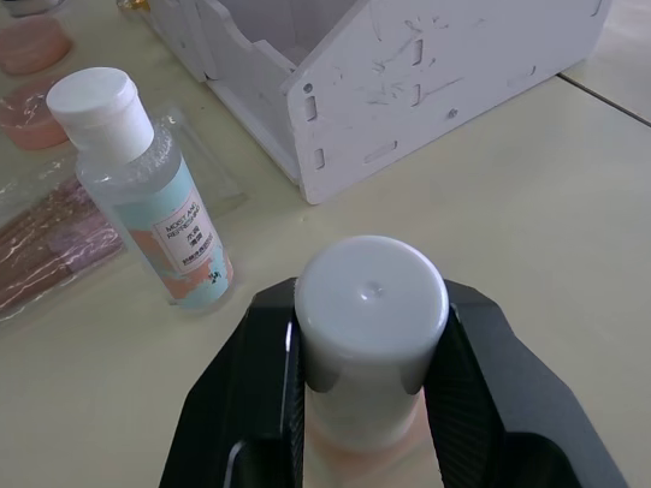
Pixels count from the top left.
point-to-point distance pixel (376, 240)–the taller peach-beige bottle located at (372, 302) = 1.3 cm
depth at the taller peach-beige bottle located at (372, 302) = 7.8 cm
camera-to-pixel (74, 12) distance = 37.6 cm
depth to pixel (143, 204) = 13.6 cm
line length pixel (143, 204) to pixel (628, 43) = 28.4 cm
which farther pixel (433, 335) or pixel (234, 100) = Pixel (234, 100)
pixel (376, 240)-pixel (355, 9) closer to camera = Pixel (376, 240)
